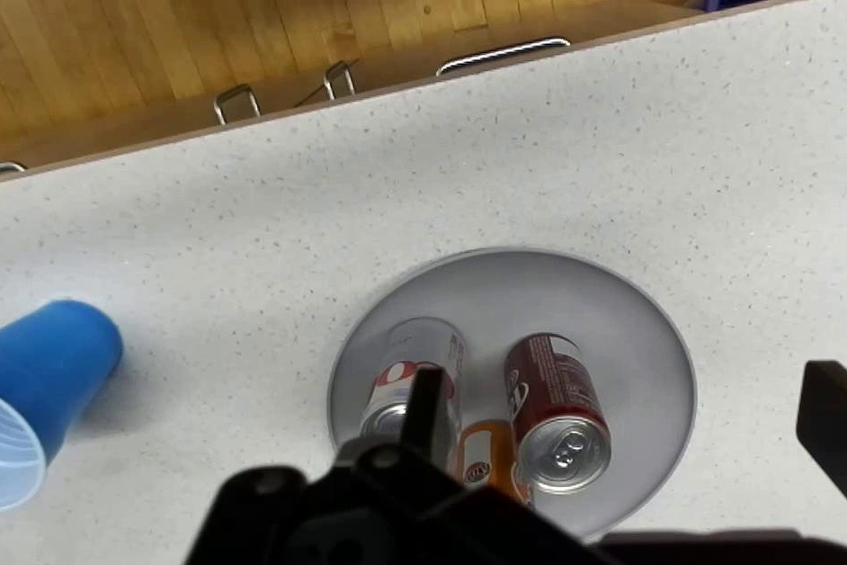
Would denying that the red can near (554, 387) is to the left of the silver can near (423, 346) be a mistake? no
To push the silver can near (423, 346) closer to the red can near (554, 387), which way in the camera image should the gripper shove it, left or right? right
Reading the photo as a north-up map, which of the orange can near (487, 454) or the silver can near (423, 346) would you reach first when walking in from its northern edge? the silver can
